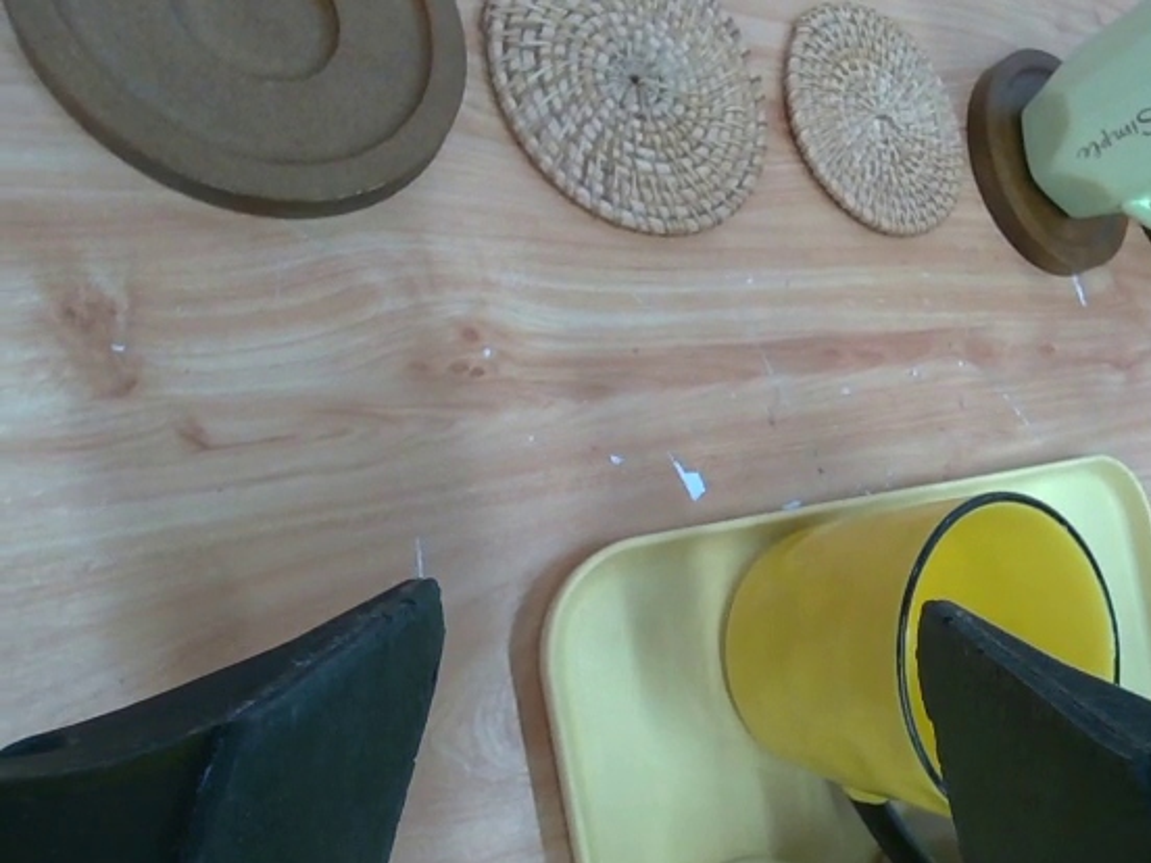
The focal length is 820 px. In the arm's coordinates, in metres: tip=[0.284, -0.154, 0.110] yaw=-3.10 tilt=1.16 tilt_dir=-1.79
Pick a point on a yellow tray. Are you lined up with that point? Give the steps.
Yellow tray: pixel (674, 793)
Going straight down, the gripper lands at: (507, 633)
Gap right in the image ~ 0.056 m
Gap up in the image ~ -0.046 m
Image right, in the arm's axes = (cos(yaw), sin(yaw)) = (cos(-3.10), sin(-3.10)) = (-0.999, -0.042)
Image up, in the arm's axes = (-sin(yaw), cos(yaw)) = (0.042, -0.999)
Move = gap right * image right + gap up * image up = 0.056 * (-0.999, -0.042) + (-0.046) * (0.042, -0.999) = (-0.058, 0.044) m
Goal = tip + move = (0.284, -0.154) + (-0.058, 0.044) = (0.226, -0.110) m
Length of the move = sqrt((-0.058)**2 + 0.044**2) = 0.073 m
Lined up (within 0.02 m)? 0.073 >= 0.02, so no
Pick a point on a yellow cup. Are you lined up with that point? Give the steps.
Yellow cup: pixel (826, 605)
Going straight down, the gripper lands at: (507, 633)
Gap right in the image ~ 0.072 m
Gap up in the image ~ 0.009 m
Image right, in the arm's axes = (cos(yaw), sin(yaw)) = (cos(-3.10), sin(-3.10)) = (-0.999, -0.042)
Image up, in the arm's axes = (-sin(yaw), cos(yaw)) = (0.042, -0.999)
Move = gap right * image right + gap up * image up = 0.072 * (-0.999, -0.042) + 0.009 * (0.042, -0.999) = (-0.072, -0.012) m
Goal = tip + move = (0.284, -0.154) + (-0.072, -0.012) = (0.212, -0.166) m
Length of the move = sqrt((-0.072)**2 + (-0.012)**2) = 0.073 m
Lined up (within 0.02 m)? 0.073 >= 0.02, so no
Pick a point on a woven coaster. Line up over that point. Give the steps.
Woven coaster: pixel (632, 99)
Going straight down, the gripper lands at: (507, 633)
Gap right in the image ~ 0.026 m
Gap up in the image ~ 0.179 m
Image right, in the arm's axes = (cos(yaw), sin(yaw)) = (cos(-3.10), sin(-3.10)) = (-0.999, -0.042)
Image up, in the arm's axes = (-sin(yaw), cos(yaw)) = (0.042, -0.999)
Move = gap right * image right + gap up * image up = 0.026 * (-0.999, -0.042) + 0.179 * (0.042, -0.999) = (-0.018, -0.180) m
Goal = tip + move = (0.284, -0.154) + (-0.018, -0.180) = (0.266, -0.334) m
Length of the move = sqrt((-0.018)**2 + (-0.180)**2) = 0.181 m
Lined up before the move (within 0.02 m)? 0.181 >= 0.02, so no
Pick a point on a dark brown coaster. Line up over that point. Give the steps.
Dark brown coaster: pixel (257, 105)
Going straight down, the gripper lands at: (507, 633)
Gap right in the image ~ -0.082 m
Gap up in the image ~ 0.132 m
Image right, in the arm's axes = (cos(yaw), sin(yaw)) = (cos(-3.10), sin(-3.10)) = (-0.999, -0.042)
Image up, in the arm's axes = (-sin(yaw), cos(yaw)) = (0.042, -0.999)
Move = gap right * image right + gap up * image up = -0.082 * (-0.999, -0.042) + 0.132 * (0.042, -0.999) = (0.087, -0.128) m
Goal = tip + move = (0.284, -0.154) + (0.087, -0.128) = (0.371, -0.282) m
Length of the move = sqrt(0.087**2 + (-0.128)**2) = 0.155 m
Lined up before the move (within 0.02 m)? 0.155 >= 0.02, so no
